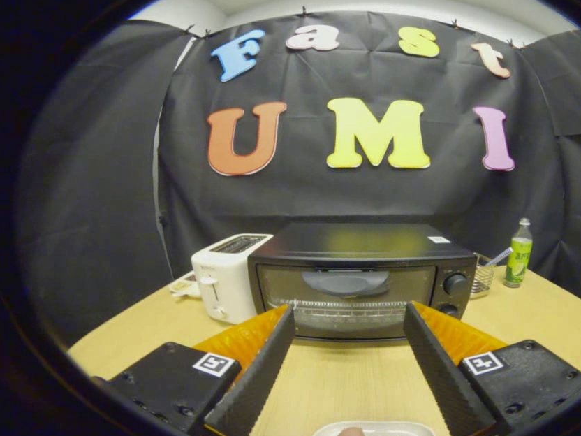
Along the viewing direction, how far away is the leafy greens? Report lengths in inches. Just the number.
Not found
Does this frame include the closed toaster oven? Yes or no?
Yes
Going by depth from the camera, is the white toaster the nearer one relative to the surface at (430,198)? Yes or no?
Yes
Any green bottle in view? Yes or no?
Yes
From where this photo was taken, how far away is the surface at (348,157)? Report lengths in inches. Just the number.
27.1
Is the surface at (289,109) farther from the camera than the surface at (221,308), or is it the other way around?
surface at (289,109)
